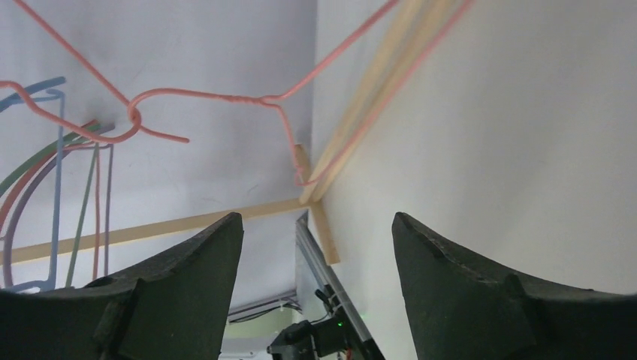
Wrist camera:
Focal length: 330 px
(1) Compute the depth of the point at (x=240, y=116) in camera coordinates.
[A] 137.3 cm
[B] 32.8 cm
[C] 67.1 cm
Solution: C
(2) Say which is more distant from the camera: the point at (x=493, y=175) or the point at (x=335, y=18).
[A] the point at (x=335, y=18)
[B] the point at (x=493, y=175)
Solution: A
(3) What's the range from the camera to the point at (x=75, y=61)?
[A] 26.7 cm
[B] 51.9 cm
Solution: B
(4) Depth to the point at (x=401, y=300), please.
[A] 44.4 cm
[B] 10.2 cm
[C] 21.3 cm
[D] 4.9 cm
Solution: A
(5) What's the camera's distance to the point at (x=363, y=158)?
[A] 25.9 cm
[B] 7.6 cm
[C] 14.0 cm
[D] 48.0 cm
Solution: D
